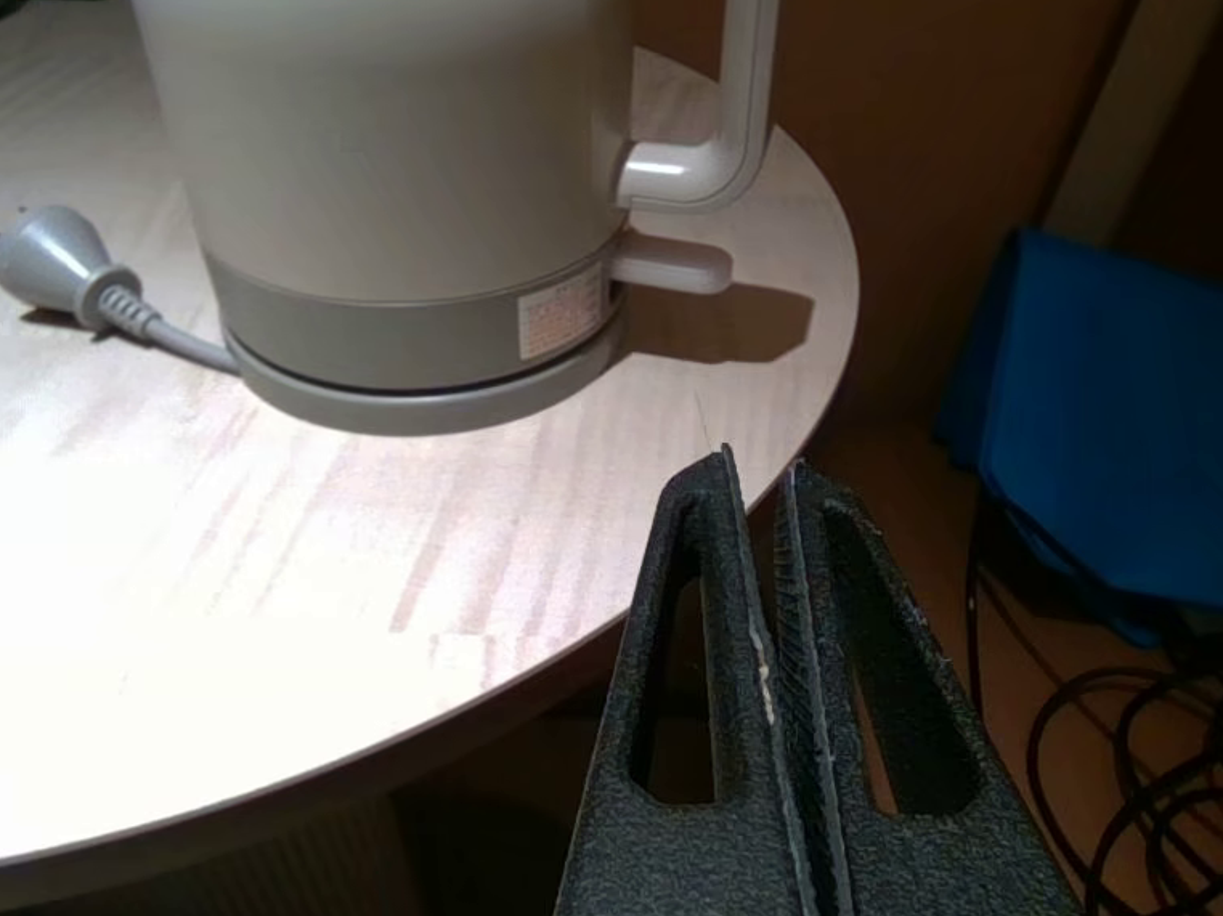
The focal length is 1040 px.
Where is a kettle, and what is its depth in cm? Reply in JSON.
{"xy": [395, 84], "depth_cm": 25.4}
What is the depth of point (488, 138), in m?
0.27
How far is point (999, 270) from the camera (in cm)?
72.4
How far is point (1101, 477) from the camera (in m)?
0.65
